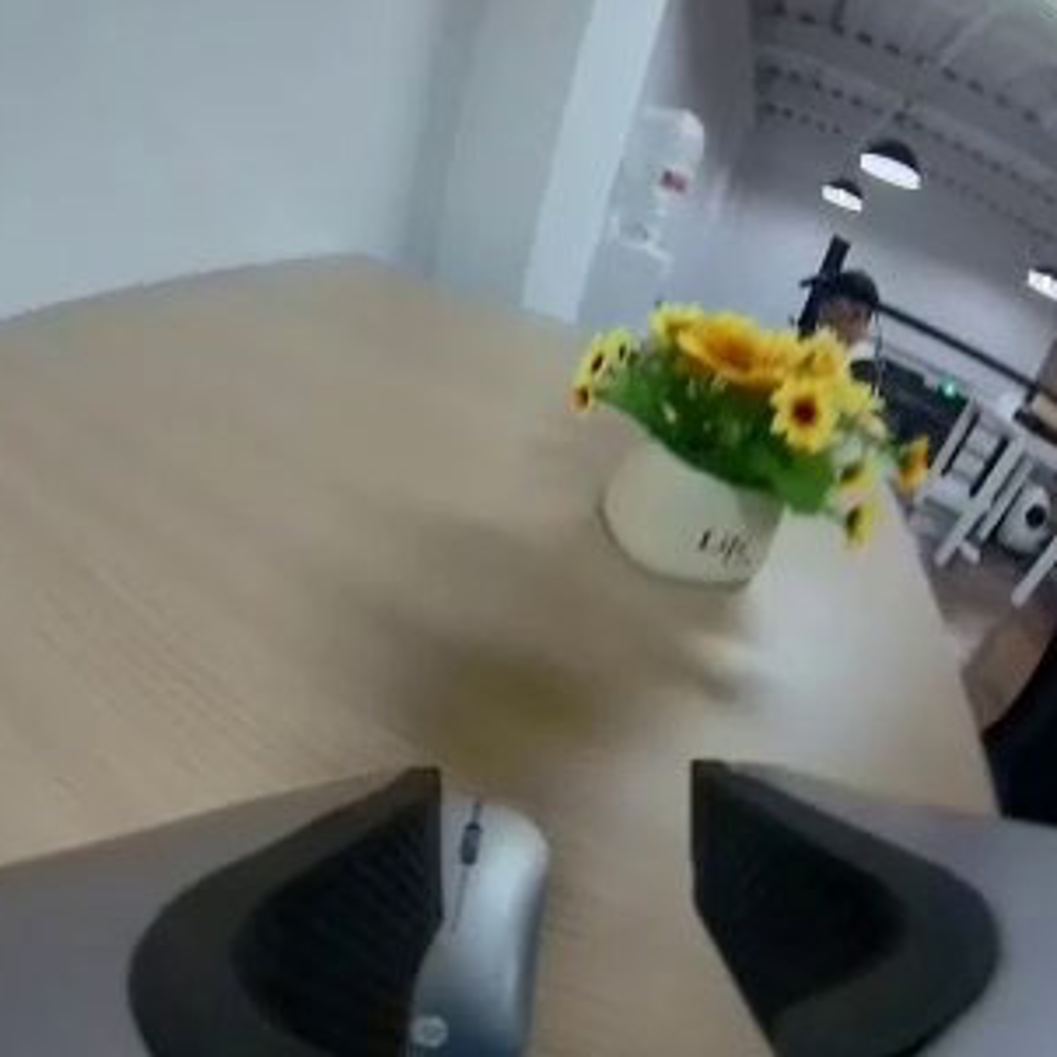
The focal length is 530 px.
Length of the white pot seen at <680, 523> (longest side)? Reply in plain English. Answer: About 11.8 centimeters.
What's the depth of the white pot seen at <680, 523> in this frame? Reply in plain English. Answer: Its depth is about 33.5 centimeters.
